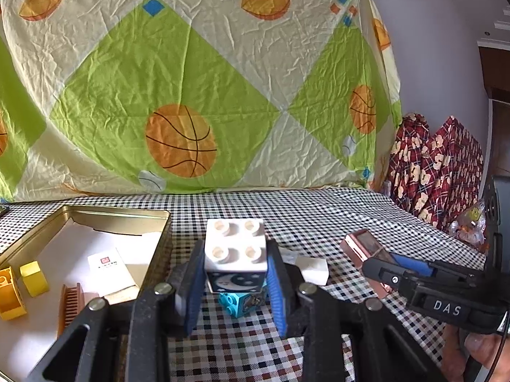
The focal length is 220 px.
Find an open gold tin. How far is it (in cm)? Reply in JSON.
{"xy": [122, 213], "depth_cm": 30.2}
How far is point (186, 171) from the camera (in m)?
0.47
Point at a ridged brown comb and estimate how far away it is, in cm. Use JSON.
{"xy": [71, 305], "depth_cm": 14.7}
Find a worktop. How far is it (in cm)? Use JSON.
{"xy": [242, 360], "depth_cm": 14.6}
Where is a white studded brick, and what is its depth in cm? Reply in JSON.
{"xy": [235, 245], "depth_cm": 10.8}
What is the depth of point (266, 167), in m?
0.53
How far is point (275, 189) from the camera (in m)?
0.57
